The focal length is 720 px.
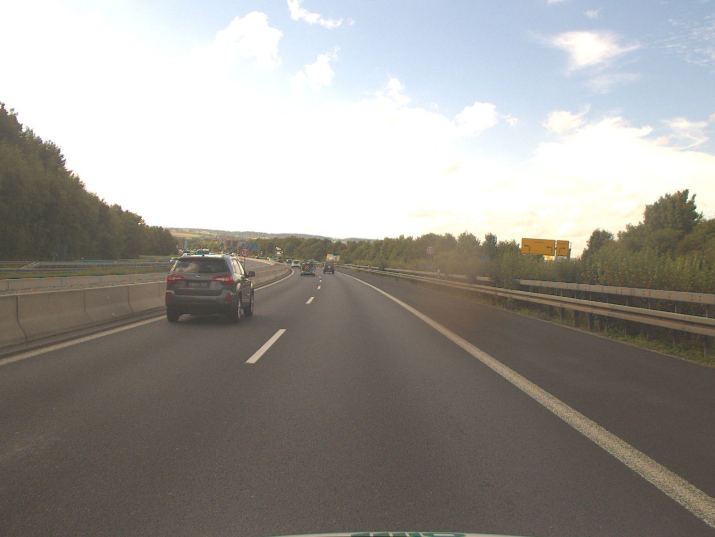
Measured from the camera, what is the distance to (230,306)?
1744 centimetres

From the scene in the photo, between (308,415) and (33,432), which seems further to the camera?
(308,415)

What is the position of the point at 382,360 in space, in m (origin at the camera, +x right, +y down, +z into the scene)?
(0.42, 1.45, 11.93)

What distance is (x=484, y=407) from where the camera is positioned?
798 centimetres

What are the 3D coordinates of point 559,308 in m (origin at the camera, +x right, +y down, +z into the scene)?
(7.07, 1.34, 25.10)

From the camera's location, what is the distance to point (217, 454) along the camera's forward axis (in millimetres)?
5904

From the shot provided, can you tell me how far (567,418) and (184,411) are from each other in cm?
398

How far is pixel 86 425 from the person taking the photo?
689 cm

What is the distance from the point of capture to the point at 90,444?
6.25m

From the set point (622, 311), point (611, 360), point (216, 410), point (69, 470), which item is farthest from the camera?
point (622, 311)

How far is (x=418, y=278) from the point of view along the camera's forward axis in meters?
60.9

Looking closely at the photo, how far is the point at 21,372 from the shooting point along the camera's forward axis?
33.1 feet

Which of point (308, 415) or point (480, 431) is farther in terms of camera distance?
point (308, 415)

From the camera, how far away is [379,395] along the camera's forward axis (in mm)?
8640

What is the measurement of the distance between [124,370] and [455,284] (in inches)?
1329

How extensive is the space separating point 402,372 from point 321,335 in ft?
17.6

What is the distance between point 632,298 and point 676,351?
3284 millimetres

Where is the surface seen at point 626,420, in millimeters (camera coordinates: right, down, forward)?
(2787, 1496, 7425)

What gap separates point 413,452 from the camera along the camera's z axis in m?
6.05

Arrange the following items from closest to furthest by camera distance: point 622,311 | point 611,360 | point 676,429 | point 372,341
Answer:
point 676,429 → point 611,360 → point 372,341 → point 622,311

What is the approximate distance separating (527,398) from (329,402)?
2407mm

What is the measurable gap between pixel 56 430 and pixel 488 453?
3925mm

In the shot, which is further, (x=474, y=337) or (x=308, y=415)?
(x=474, y=337)
